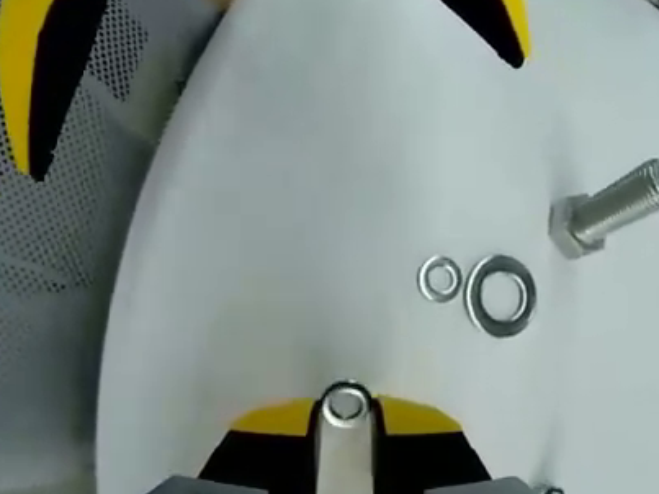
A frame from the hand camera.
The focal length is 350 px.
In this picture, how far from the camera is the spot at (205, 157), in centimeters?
15.3 centimeters
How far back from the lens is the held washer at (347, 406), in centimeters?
12.6 centimeters
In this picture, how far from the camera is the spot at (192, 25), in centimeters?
16.8 centimeters
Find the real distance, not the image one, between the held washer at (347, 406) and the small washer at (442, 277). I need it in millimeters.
65 millimeters
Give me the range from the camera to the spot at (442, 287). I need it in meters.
0.138 meters
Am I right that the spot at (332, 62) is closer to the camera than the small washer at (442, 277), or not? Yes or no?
no
